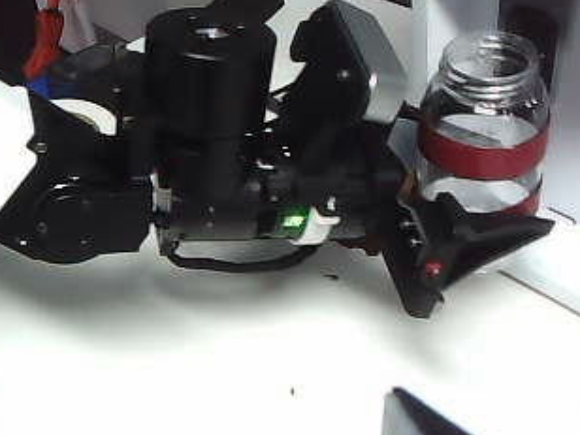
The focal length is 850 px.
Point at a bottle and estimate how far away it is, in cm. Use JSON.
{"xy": [483, 127], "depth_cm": 42.7}
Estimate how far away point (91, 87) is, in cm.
74.5
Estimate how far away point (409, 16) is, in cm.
83.6
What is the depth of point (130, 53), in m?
0.77
